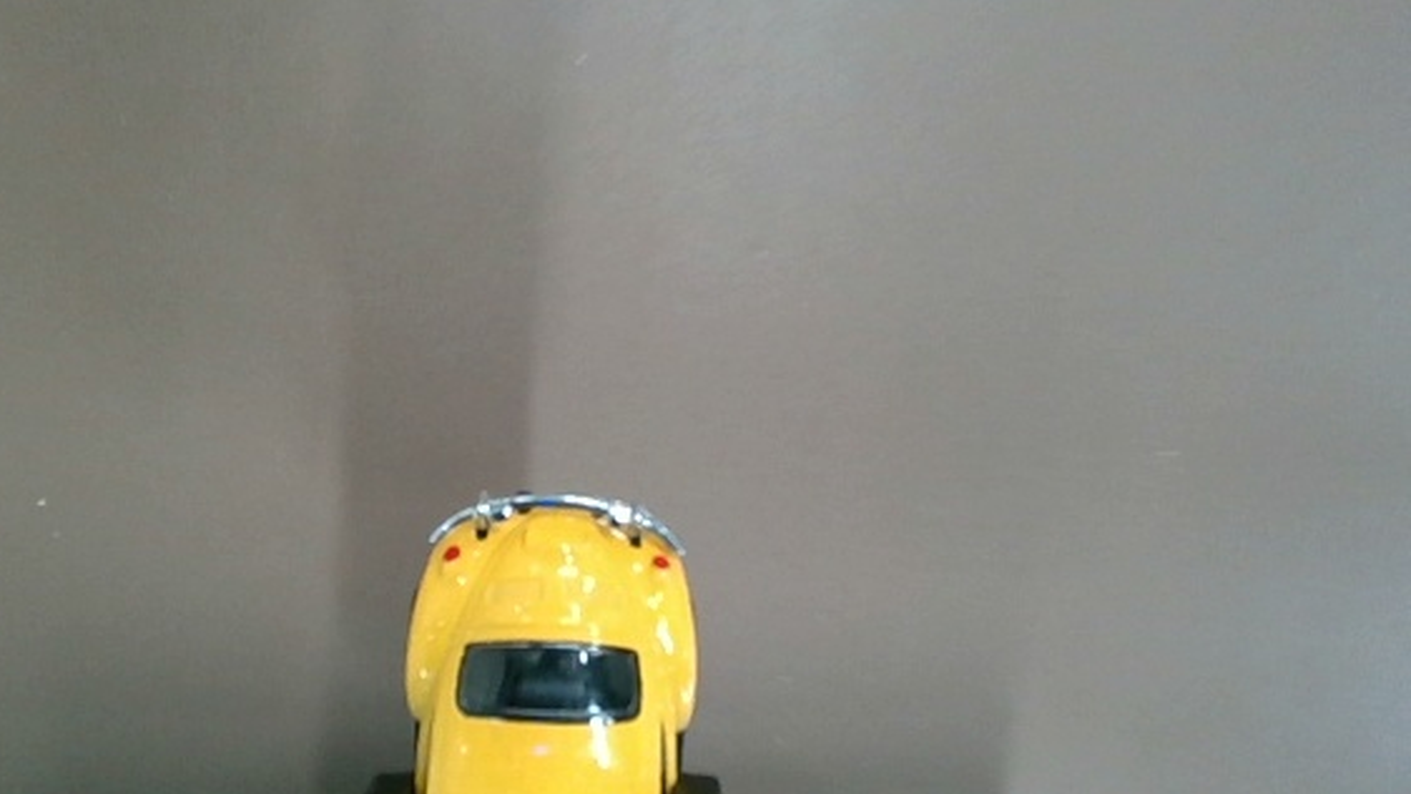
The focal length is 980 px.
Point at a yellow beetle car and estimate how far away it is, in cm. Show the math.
Location: (553, 631)
Endpoints: (415, 784), (668, 789)
Apparent size = sqrt((668 - 415)^2 + (789 - 784)^2) = 253 px
Real size: about 3.7 cm
Depth = focal length * real size / apparent size = 980 * 3.7 / 253 = 14.3 cm
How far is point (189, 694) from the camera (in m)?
0.259
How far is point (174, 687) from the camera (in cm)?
25.8
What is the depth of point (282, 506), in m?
0.257
